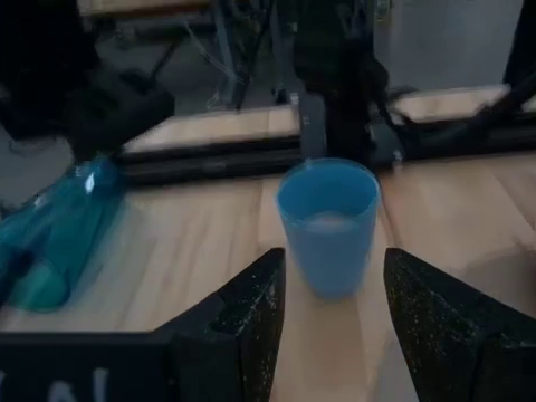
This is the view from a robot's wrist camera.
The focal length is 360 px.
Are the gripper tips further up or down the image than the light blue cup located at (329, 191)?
down
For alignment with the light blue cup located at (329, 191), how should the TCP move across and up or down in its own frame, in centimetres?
right: 0.6, then down: 3.5
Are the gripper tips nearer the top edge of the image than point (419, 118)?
no
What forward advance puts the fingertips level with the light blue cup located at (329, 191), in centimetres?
18.2
